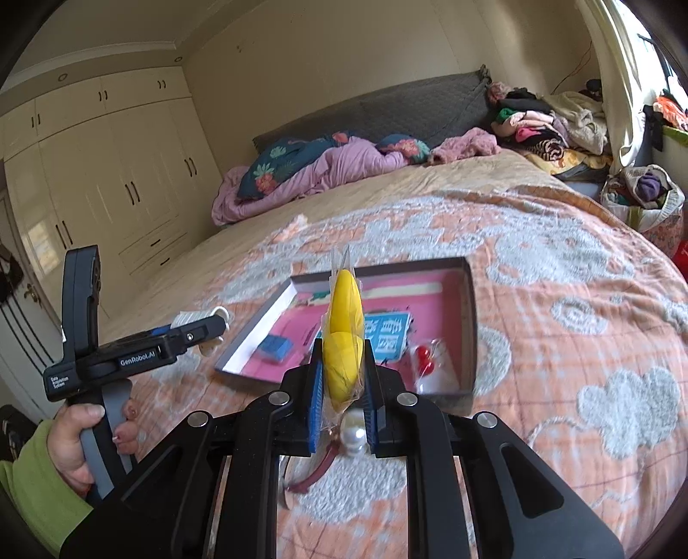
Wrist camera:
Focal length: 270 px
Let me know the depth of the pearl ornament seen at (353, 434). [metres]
About 0.187 metres

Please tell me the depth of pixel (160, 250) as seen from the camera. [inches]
About 79.4 inches

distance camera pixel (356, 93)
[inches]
About 72.4 inches

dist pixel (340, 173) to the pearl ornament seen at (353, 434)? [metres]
About 1.490 metres

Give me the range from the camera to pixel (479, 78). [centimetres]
About 133.2 centimetres

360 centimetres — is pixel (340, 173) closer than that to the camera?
Yep

